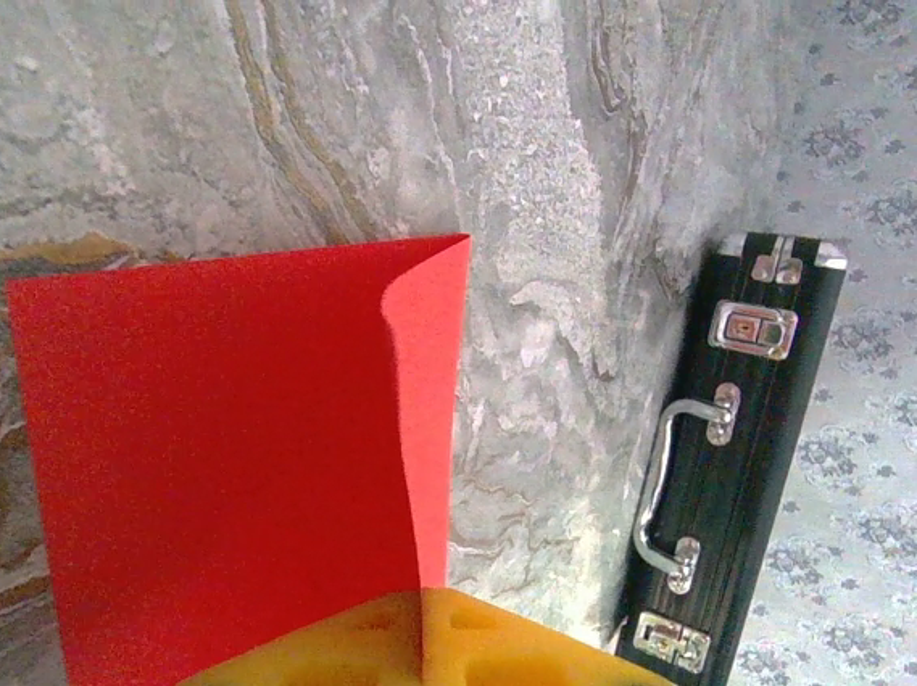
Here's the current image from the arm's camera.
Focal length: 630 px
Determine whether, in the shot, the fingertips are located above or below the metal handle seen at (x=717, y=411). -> Below.
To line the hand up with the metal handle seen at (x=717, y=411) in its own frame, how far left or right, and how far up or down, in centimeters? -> 16.8 cm right and 9.2 cm down.
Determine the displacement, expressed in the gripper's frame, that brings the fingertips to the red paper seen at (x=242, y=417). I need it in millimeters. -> 25 mm left, 28 mm up and 11 mm forward.
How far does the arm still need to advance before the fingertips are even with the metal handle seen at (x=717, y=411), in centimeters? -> 24.5 cm.
